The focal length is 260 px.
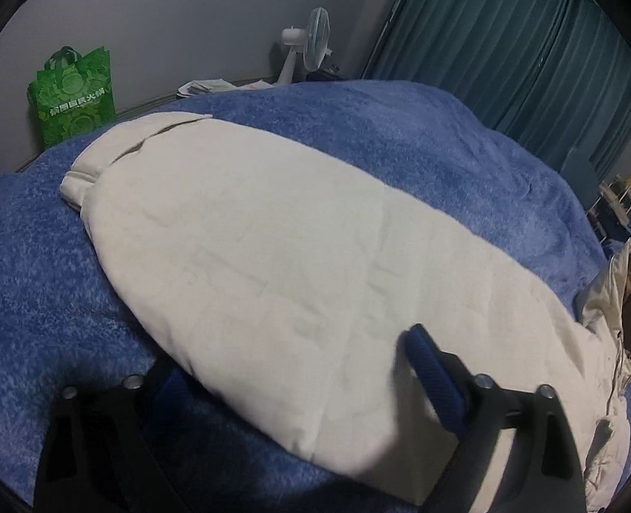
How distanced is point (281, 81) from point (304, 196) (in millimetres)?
1553

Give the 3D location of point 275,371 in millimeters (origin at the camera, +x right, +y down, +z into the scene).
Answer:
(-14, 39, 81)

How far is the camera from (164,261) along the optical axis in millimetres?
91

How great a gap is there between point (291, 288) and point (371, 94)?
1.509 ft

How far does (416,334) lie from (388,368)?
0.018 meters

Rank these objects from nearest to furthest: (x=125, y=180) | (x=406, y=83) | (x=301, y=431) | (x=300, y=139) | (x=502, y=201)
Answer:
(x=301, y=431) → (x=125, y=180) → (x=300, y=139) → (x=502, y=201) → (x=406, y=83)

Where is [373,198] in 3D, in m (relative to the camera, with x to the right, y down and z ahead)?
(0.034, -0.033, 0.143)

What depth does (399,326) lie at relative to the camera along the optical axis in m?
0.105

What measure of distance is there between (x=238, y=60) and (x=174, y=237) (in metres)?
1.444

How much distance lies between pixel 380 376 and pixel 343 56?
239.7 cm

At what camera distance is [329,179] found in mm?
142

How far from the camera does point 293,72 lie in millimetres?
1253

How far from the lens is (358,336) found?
0.097 meters

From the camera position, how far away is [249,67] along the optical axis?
3.726 feet

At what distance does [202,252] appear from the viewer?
0.099 metres

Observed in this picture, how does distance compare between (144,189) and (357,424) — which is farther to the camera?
(144,189)

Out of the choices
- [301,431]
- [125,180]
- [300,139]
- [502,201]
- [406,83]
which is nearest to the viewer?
[301,431]

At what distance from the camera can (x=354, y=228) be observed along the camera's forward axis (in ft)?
0.413

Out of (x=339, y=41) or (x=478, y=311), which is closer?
(x=478, y=311)

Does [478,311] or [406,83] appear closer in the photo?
[478,311]

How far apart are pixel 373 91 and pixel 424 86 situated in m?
0.274

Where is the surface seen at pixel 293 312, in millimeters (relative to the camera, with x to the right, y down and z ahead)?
(-8, 21, 95)

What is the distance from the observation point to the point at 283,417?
0.242 ft
